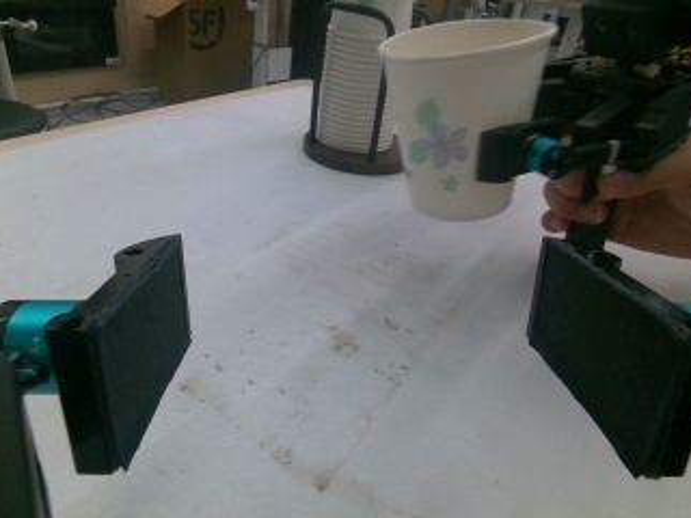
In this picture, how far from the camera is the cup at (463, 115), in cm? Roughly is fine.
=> 20
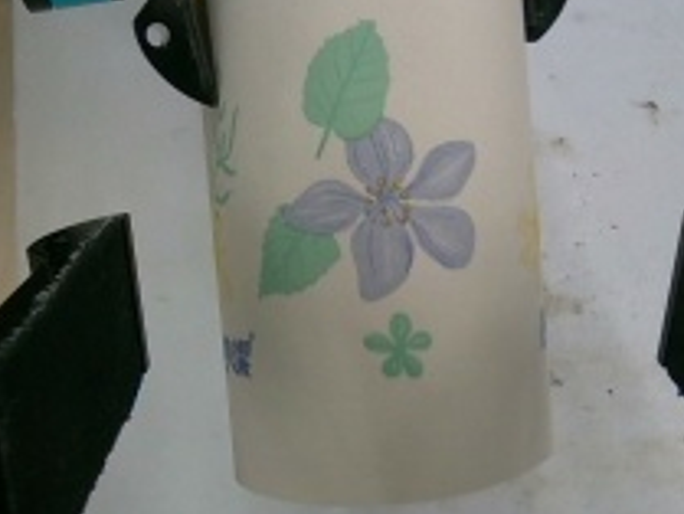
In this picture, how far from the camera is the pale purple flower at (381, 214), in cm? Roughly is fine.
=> 9
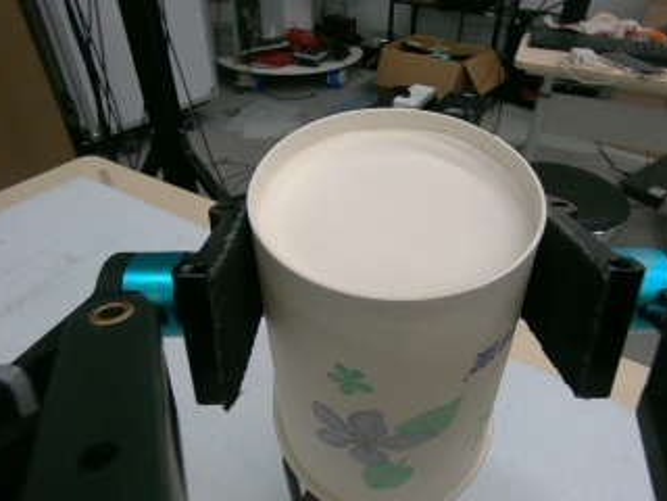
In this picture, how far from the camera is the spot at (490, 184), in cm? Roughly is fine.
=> 10
